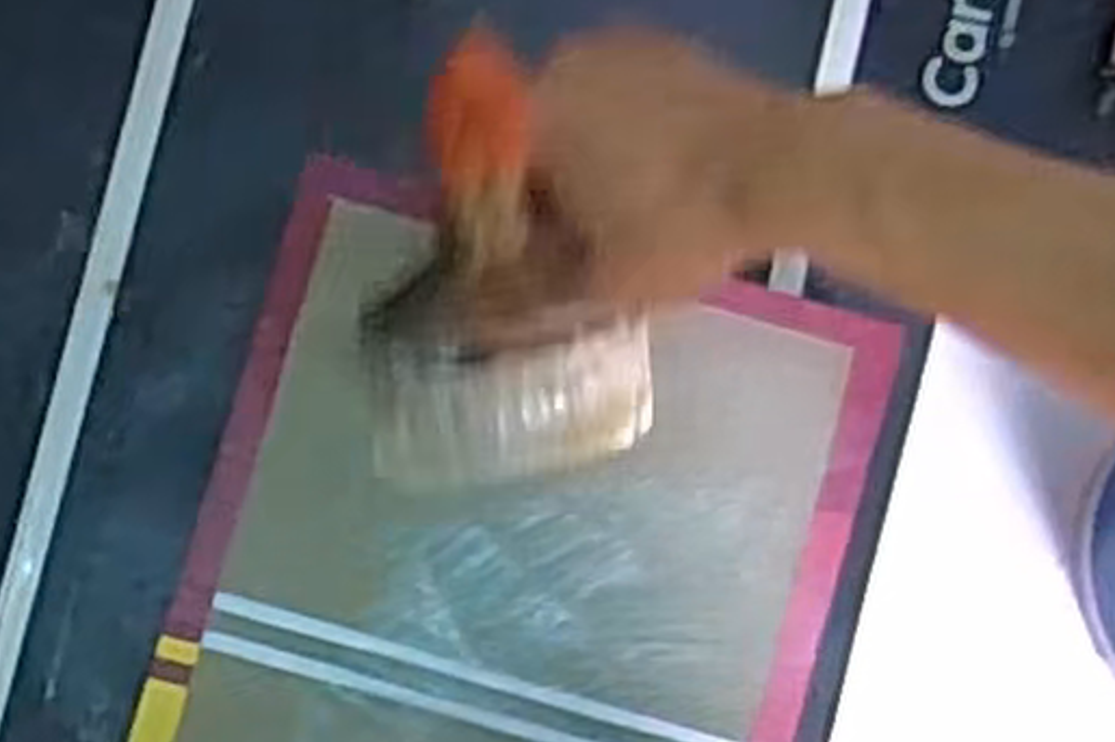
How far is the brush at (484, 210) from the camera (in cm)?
53.0
